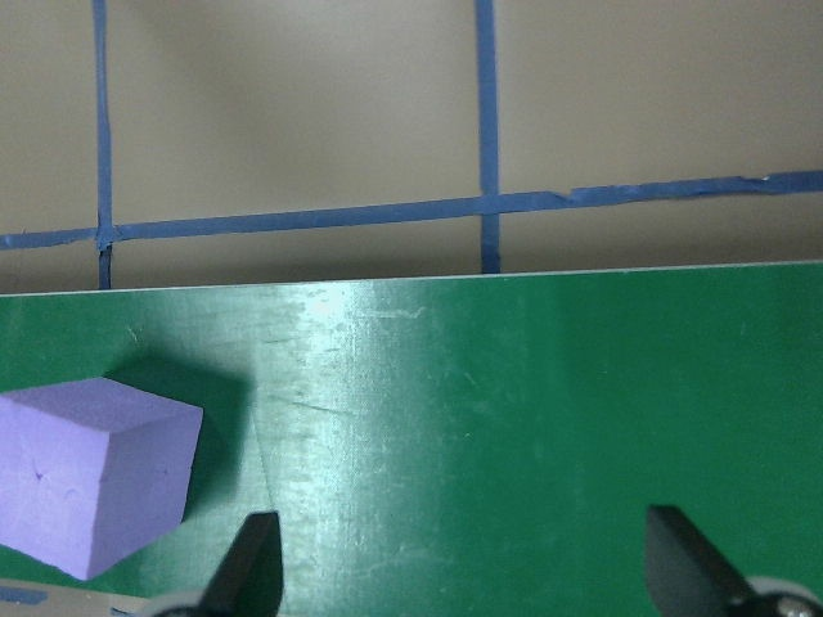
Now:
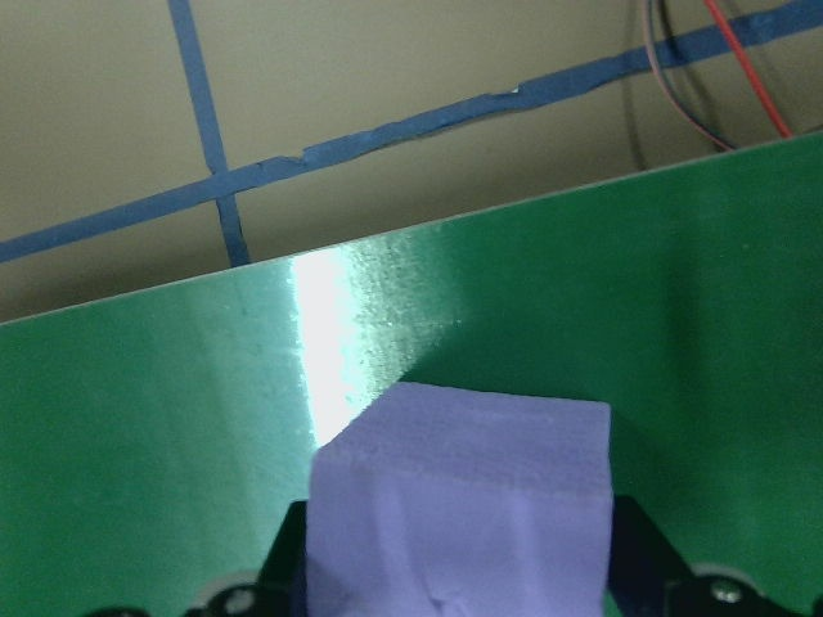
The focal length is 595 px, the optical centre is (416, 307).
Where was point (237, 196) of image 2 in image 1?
[501, 215]
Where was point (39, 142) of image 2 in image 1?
[322, 138]
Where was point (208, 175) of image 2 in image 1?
[480, 194]
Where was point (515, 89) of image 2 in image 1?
[765, 177]
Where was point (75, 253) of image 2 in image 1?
[332, 236]
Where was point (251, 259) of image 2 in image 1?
[502, 268]
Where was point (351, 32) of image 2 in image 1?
[635, 109]
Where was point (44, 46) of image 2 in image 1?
[348, 63]
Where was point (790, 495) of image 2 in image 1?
out of view
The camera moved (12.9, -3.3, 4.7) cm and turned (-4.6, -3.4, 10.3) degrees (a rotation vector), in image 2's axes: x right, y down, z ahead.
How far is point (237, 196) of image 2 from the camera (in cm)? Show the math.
Match in image 1: (501, 215)
Lens distortion: small
Without the rotation = (501, 215) rotated by (4.6, 3.4, -10.3) degrees = (516, 147)
Disparity in x = 516 − 237 = 279 px
Pixels from centre = 516 − 416 = 100 px
Depth = (focal length × move right − pixels from centre × move ahead) ÷ disparity = (595 × 12.9 − 100 × 4.7) ÷ 279 = (7675.5 − 470) ÷ 279 = 7205.5 ÷ 279 = 25.8 cm
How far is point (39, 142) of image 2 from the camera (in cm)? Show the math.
Match in image 1: (322, 138)
Lens distortion: small
Without the rotation = (322, 138) rotated by (4.6, 3.4, -10.3) degrees = (322, 104)
Disparity in x = 322 − 39 = 283 px
Pixels from centre = 322 − 416 = -94 px
Depth = (focal length × move right − pixels from centre × move ahead) ÷ disparity = (595 × 12.9 − (-94) × 4.7) ÷ 283 = (7675.5 − (-441.8)) ÷ 283 = 8117.3 ÷ 283 = 28.7 cm
